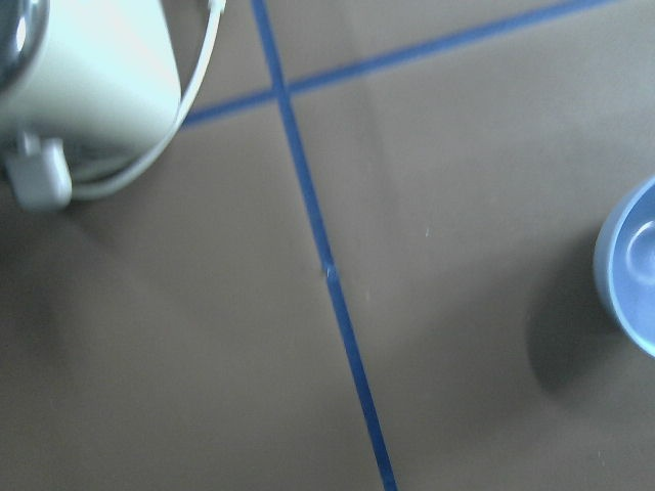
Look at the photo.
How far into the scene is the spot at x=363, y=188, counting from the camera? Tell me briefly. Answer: 35.2 centimetres or so.
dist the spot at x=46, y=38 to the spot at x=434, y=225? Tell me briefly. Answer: approx 26.2 centimetres
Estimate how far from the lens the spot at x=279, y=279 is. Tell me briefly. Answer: The camera is 35.9 centimetres from the spot at x=279, y=279.
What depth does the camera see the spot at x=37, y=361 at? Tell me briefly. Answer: The camera is 36.8 centimetres from the spot at x=37, y=361.
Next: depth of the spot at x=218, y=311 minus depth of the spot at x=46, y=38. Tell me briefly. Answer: 18.4 centimetres more distance.
